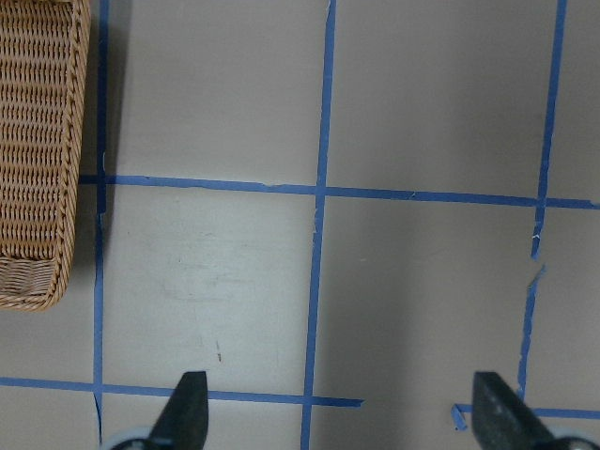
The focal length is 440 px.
[request] I need to know: is the surface at x=418, y=370 over 13 inches from the camera? Yes or no?
[reply] Yes
[request] What's the spatial distance between the surface at x=261, y=259 and the surface at x=200, y=313? Use inches.
[reply] I'd say 3.6 inches.
[request] What's the depth to the surface at x=239, y=346? Use inches.
[reply] Approximately 19.3 inches.
[request] How much distance separates the camera from the surface at x=200, y=313? Use inches.
[reply] Maybe 19.2 inches.
[request] How far off is the surface at x=149, y=205 from whoever took this picture? Use inches.
[reply] 18.8 inches.
[request] What's the distance from my viewpoint to the surface at x=5, y=27? Use inches.
[reply] The depth is 17.9 inches.
